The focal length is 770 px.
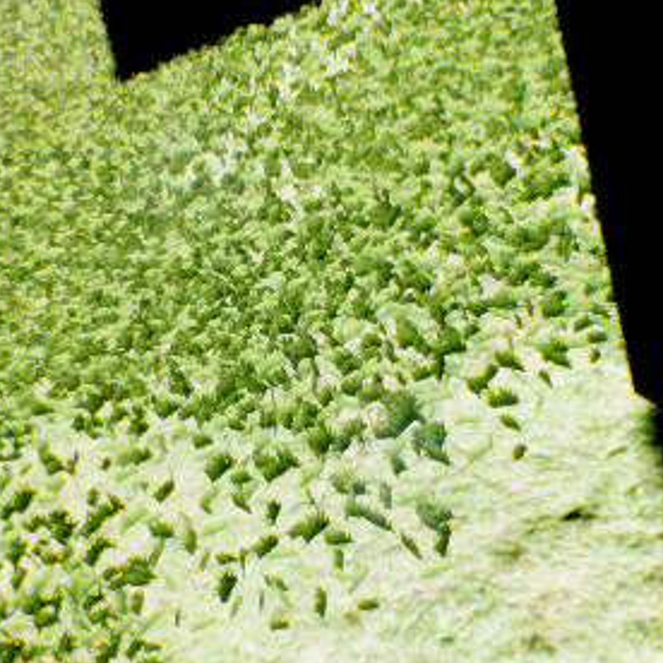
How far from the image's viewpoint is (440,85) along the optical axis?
4.56m

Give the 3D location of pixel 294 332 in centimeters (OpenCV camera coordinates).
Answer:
(-17, 0, 335)

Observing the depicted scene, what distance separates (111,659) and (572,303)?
6.71 ft

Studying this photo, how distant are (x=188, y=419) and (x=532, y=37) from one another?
3.06 m

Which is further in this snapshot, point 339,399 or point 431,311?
point 431,311

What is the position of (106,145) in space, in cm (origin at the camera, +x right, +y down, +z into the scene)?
(-182, -151, 604)

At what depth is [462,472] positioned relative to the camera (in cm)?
264

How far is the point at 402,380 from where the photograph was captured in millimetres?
2940

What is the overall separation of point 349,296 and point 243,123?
8.07 feet

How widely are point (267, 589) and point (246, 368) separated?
1.03m

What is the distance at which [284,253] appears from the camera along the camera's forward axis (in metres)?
3.88

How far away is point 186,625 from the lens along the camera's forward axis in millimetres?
2516

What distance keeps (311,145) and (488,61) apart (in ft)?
3.82

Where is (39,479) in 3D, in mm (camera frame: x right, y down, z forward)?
(-1296, 647, 3342)

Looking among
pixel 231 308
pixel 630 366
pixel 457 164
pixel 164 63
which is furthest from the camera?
pixel 164 63

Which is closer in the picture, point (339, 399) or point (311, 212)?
point (339, 399)

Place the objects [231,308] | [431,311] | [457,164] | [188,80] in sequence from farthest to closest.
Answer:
[188,80] > [457,164] > [231,308] > [431,311]

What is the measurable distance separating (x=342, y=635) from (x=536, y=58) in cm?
343

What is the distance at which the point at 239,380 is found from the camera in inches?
129

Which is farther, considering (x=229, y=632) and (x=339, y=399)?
(x=339, y=399)

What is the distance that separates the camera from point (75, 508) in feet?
10.2

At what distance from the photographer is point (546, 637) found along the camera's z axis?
2.13m

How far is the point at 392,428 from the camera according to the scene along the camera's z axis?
2765 millimetres
